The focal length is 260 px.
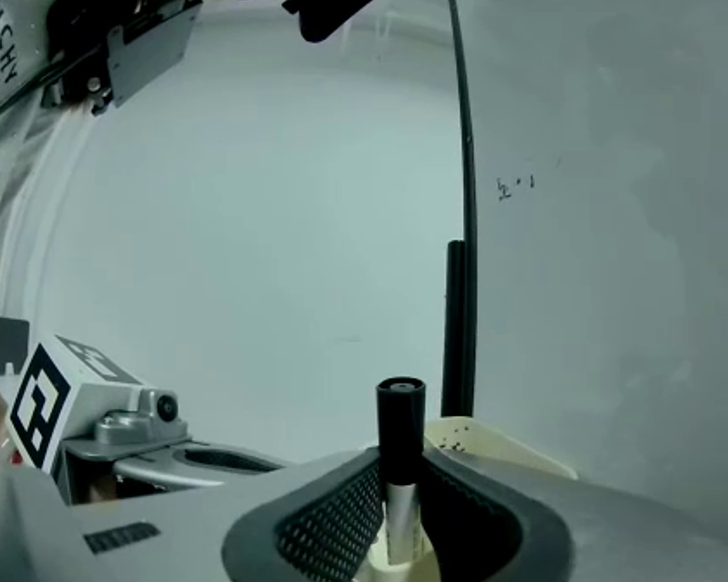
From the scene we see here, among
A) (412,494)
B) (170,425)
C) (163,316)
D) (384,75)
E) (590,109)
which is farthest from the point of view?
(384,75)

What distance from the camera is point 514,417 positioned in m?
0.151

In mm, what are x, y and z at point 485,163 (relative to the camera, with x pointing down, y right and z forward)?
(-129, 116, 230)

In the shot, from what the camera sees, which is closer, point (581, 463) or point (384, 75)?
point (581, 463)

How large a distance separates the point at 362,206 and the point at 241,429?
0.772 meters

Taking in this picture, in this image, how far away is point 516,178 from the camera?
18.3 cm

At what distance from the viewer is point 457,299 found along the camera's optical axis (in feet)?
0.802

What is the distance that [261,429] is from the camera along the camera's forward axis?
2.345ft

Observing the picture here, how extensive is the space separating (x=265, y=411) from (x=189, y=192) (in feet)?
2.228

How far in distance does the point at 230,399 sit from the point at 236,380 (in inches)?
2.37

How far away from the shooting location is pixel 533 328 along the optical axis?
150 millimetres

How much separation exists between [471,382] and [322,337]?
2.059ft

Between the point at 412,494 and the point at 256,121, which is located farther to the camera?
the point at 256,121

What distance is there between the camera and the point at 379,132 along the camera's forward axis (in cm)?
80.9

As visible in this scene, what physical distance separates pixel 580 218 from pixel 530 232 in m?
0.043

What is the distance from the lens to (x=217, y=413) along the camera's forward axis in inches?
26.82

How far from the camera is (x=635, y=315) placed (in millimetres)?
84

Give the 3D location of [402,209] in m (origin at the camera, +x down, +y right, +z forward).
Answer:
(-0.267, 0.120, 0.832)

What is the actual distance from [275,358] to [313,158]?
0.610 metres

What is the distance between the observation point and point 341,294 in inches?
31.67

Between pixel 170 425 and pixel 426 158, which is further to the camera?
pixel 426 158

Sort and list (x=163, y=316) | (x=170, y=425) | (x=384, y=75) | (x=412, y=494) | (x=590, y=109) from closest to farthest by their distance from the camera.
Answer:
1. (x=412, y=494)
2. (x=590, y=109)
3. (x=170, y=425)
4. (x=163, y=316)
5. (x=384, y=75)

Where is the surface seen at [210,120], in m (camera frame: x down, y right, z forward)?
(-0.530, -0.482, 0.695)
